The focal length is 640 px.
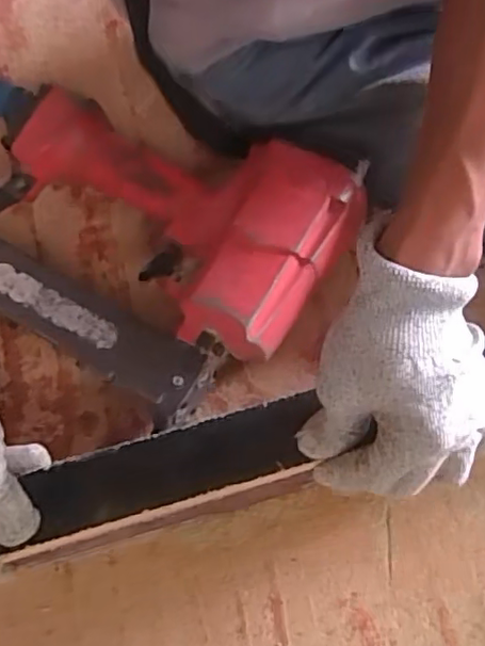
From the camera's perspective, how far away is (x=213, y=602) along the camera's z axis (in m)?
0.409

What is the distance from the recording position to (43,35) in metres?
0.633

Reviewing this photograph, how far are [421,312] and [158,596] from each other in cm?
25.4

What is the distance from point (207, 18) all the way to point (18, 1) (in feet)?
1.020

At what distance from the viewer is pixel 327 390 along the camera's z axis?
1.112 feet

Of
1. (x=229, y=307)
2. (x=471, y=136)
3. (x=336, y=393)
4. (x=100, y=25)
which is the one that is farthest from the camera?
(x=100, y=25)

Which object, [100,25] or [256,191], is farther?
[100,25]

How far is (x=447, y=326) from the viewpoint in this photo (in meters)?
0.332

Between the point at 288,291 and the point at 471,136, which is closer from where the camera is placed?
the point at 471,136

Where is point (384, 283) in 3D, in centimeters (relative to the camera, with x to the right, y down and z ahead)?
(7.2, -1.9, 32.1)

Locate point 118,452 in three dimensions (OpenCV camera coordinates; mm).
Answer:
(-73, 81, 398)

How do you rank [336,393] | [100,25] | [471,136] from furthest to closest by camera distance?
[100,25] → [336,393] → [471,136]

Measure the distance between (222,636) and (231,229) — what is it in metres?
0.267

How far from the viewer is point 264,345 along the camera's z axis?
44.0 centimetres

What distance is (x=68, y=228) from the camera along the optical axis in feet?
1.797

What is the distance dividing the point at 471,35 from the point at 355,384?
6.73 inches

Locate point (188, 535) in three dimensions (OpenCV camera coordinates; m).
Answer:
(-0.035, 0.146, 0.429)

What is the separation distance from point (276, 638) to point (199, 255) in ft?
0.851

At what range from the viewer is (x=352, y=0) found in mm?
413

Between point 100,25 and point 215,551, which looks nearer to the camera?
point 215,551

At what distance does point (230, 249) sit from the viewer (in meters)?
0.436

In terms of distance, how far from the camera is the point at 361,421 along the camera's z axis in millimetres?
362

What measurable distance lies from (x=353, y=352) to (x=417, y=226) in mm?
70
